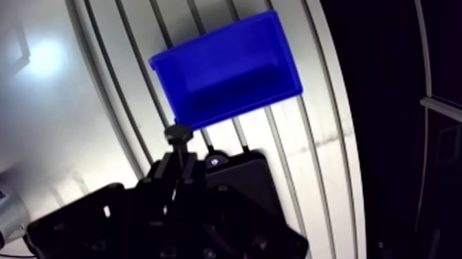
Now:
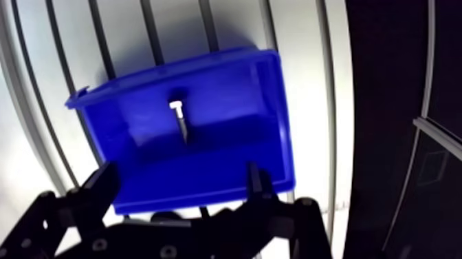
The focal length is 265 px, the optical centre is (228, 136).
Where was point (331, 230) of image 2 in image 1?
[346, 159]
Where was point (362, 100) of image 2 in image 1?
[369, 88]
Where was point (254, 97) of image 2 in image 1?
[267, 51]
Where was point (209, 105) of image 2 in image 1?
[239, 60]
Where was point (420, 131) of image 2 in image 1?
[428, 109]
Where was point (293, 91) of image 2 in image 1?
[292, 44]
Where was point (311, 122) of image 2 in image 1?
[308, 64]
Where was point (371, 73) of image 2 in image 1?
[372, 62]
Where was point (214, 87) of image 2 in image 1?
[241, 47]
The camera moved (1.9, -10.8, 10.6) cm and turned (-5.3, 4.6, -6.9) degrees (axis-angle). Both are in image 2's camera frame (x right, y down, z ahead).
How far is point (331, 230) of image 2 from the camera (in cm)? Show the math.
Same point in image 1: (346, 159)
Lens distortion: too large to triangulate
Estimated depth ≈ 31.7 cm
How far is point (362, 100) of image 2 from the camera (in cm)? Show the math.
Same point in image 1: (369, 88)
Lens distortion: too large to triangulate
Estimated depth ≈ 119.3 cm
